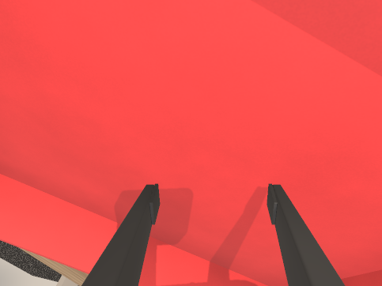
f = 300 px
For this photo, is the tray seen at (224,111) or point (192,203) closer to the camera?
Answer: tray seen at (224,111)
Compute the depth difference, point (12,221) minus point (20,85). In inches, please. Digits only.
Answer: 3.2
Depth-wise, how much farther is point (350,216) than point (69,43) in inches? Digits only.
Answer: 1.3
